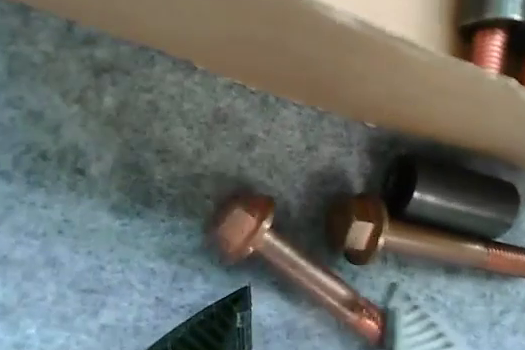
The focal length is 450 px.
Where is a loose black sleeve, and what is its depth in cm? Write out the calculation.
Pixel: (455, 197)
Edge pixels: (385, 180), (518, 212)
Span in the image = sqrt((518 - 385)**2 + (212 - 180)**2) = 137 px
Real span ~ 3.6 cm
Distance = focal length * real span / span in the image = 450 * 3.6 / 137 = 11.8 cm
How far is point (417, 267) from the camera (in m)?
0.133
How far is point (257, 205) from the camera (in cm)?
11.0
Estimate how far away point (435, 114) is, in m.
0.097
